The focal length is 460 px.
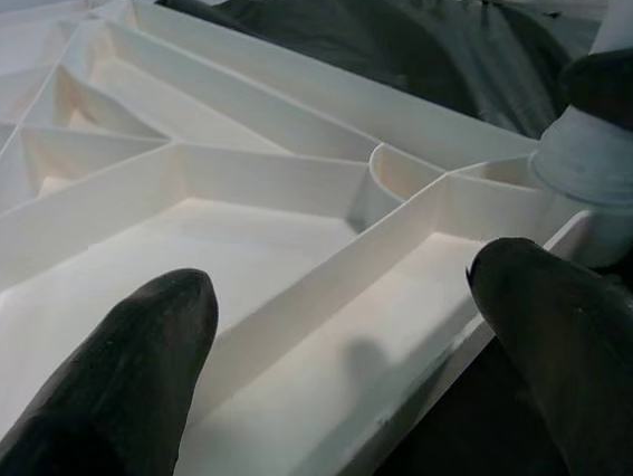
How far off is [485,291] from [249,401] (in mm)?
87

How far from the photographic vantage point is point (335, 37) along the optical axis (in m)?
0.410

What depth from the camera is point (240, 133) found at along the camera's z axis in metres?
0.275

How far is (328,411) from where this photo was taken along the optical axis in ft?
0.478

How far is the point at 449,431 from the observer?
0.473 ft

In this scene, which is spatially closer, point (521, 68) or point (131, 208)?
point (131, 208)

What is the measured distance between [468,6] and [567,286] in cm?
48.6

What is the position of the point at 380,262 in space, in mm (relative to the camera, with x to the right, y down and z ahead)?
(25, 10, 182)

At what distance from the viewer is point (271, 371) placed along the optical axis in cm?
15.6

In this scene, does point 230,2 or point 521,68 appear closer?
point 521,68

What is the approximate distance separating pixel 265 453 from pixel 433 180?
0.130 metres

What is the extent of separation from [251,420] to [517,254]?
0.097 metres

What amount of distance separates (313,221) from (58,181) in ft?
0.469

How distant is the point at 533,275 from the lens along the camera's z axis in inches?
3.26

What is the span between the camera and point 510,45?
38.7cm

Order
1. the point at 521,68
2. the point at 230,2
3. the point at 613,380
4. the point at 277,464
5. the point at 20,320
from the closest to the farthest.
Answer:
1. the point at 613,380
2. the point at 277,464
3. the point at 20,320
4. the point at 521,68
5. the point at 230,2

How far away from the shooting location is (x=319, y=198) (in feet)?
0.705

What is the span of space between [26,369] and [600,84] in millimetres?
228

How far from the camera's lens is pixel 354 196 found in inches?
8.24

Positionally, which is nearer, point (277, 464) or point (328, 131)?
point (277, 464)

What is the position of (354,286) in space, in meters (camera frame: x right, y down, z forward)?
(0.015, 0.019, 0.175)

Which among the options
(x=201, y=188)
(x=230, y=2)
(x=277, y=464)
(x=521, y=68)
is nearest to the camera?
(x=277, y=464)

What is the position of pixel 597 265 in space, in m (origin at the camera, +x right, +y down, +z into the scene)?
(0.124, 0.012, 0.202)
